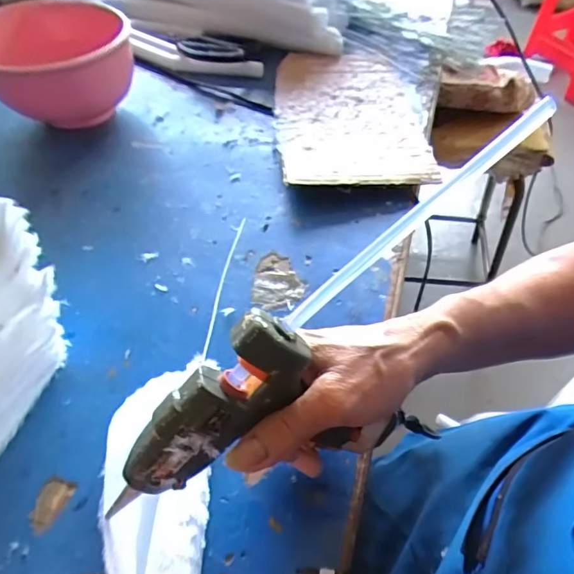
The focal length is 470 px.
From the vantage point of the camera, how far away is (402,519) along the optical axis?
359 millimetres

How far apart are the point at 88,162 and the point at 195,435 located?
38.7cm

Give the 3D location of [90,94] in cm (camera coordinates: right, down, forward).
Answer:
(-18.1, -17.5, 51.6)

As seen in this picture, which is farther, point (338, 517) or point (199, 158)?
point (199, 158)

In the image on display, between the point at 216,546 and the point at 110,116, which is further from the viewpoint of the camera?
the point at 110,116

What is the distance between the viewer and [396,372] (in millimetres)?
224

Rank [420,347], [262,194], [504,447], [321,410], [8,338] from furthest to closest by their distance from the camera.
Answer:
[262,194]
[504,447]
[8,338]
[420,347]
[321,410]

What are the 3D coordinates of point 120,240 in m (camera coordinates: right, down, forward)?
(-0.138, -0.034, 0.439)

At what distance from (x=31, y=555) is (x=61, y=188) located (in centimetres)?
33.6

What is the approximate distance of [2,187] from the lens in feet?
1.659

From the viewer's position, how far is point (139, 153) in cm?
53.0

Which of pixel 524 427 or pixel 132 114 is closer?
pixel 524 427

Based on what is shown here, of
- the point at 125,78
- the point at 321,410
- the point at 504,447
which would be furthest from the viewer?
the point at 125,78

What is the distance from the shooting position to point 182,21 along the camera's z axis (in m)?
0.690

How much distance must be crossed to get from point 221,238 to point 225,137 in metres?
0.156

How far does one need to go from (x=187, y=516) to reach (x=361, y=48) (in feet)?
1.938

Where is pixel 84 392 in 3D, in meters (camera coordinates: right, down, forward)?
(-0.134, 0.074, 0.332)

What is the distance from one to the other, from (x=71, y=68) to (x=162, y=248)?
7.41 inches

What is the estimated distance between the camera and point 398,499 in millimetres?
371

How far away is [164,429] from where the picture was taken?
21.8cm

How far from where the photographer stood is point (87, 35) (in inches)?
22.58

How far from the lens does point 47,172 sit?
1.687 ft

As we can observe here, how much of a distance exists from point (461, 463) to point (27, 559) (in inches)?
11.71
